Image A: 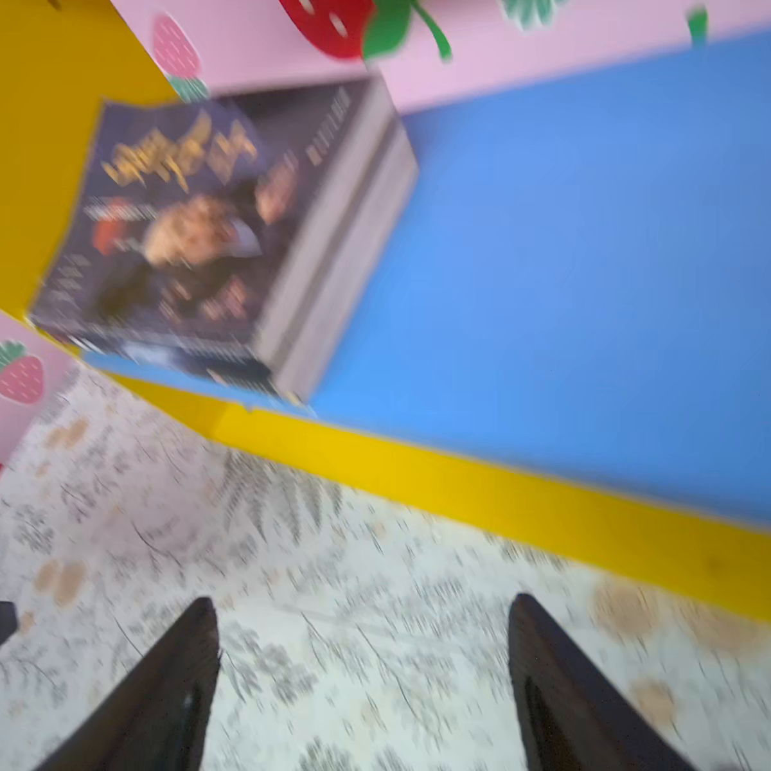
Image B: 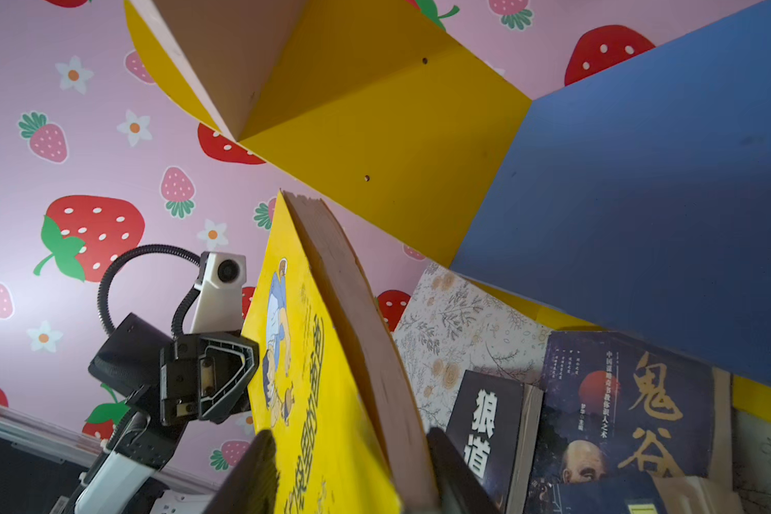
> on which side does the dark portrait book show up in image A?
Left
